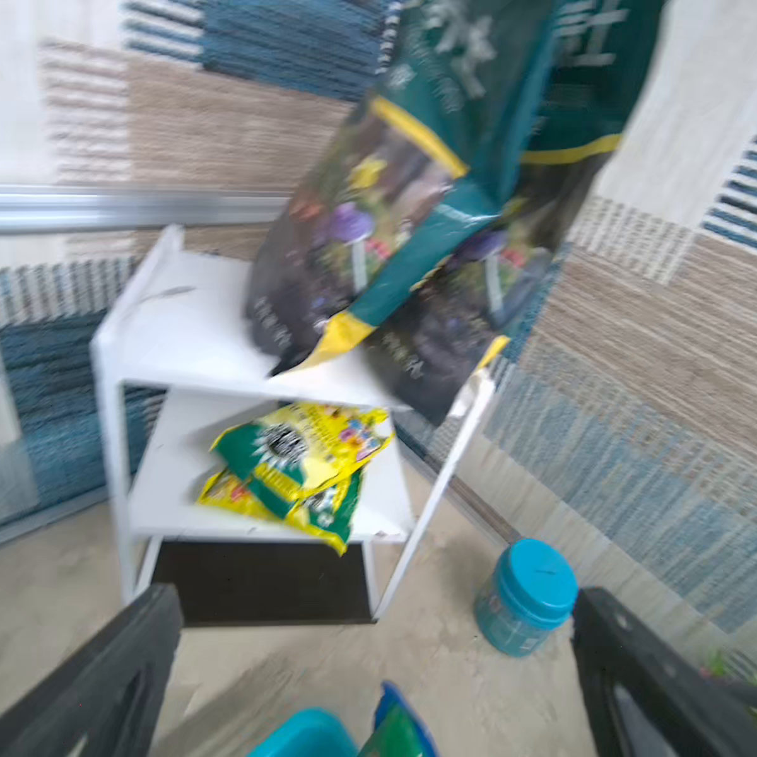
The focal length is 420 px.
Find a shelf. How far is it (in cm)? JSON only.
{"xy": [187, 329], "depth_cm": 33.7}
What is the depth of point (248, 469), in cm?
41.3
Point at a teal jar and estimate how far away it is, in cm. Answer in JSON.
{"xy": [524, 597], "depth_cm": 50.8}
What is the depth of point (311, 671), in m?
0.49
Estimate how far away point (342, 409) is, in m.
0.49
